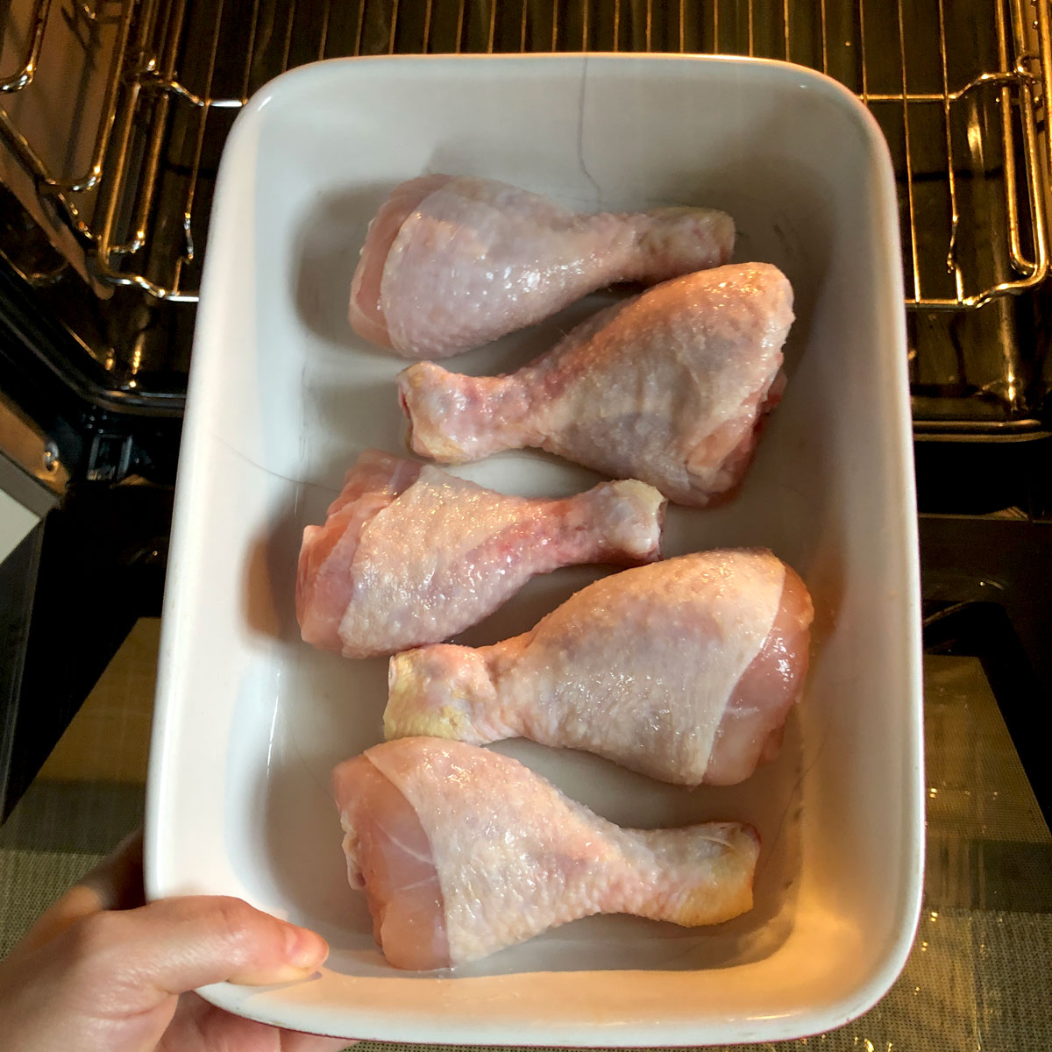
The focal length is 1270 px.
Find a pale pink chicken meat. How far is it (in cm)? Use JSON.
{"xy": [514, 854], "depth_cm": 37.9}
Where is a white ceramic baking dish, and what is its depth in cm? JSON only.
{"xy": [787, 504], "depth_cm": 42.4}
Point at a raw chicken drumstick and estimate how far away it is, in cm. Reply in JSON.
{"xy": [633, 670], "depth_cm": 38.9}
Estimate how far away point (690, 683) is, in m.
0.39
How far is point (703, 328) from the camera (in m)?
0.40
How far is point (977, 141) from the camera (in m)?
0.48
